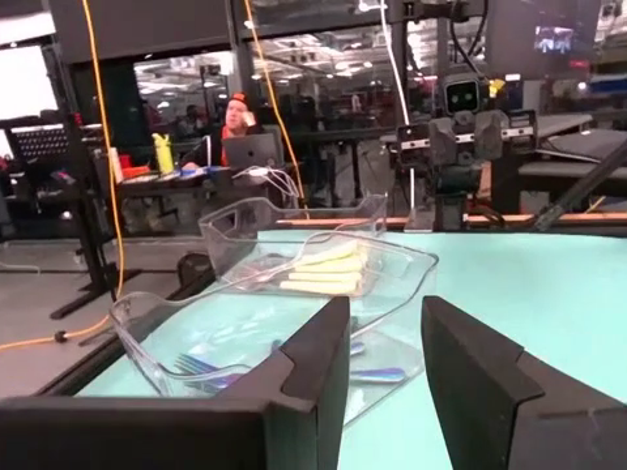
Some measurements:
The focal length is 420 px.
1. How far is point (17, 46) from where the picture was taken?
11.5 ft.
2. Distance between point (25, 225) and point (7, 218) please
0.6 ft.
3. Which is the more faraway one, point (25, 225) or point (21, 205)?
Point (25, 225).
4. At what distance from the camera does point (52, 42) appear?
11.2 ft.
5. 20 ft: is point (82, 310) farther than that from the camera?
No.
6. How far off is point (52, 42) from point (21, 205)?
4.9 ft.
